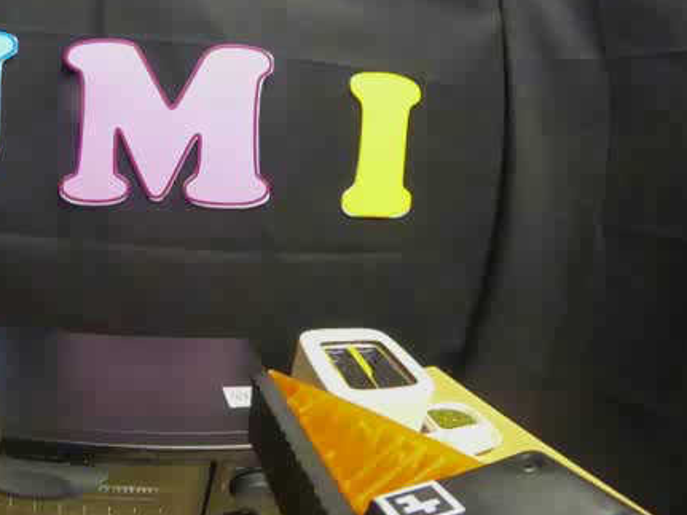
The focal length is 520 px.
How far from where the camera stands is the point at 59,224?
2.414 feet

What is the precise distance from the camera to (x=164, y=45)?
758mm

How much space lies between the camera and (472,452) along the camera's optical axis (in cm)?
62.2

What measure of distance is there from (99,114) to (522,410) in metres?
1.201

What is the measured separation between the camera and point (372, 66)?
37.73 inches

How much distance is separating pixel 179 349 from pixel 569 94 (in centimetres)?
105.8

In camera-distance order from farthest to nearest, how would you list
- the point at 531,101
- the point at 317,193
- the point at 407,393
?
the point at 531,101
the point at 317,193
the point at 407,393

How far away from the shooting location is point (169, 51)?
30.07 inches

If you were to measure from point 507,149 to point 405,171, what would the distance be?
316 millimetres

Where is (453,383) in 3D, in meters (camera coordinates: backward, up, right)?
(-0.915, -0.258, 0.216)

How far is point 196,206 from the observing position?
0.837 metres

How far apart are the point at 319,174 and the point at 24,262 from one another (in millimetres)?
541

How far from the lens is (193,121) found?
80.5cm

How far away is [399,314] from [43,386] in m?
0.815

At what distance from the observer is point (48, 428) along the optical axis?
0.992 feet

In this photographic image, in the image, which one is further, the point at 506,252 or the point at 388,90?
the point at 506,252

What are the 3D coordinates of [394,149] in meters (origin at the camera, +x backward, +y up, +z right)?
(-1.009, 0.233, 0.107)

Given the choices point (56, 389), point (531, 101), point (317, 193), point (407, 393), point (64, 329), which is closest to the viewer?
point (56, 389)

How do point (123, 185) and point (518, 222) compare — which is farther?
point (518, 222)

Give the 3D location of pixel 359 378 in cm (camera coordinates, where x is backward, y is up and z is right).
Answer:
(-57.0, -15.1, 2.6)

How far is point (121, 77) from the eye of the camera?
28.82 inches

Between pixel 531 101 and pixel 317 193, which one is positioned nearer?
pixel 317 193

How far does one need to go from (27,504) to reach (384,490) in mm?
345
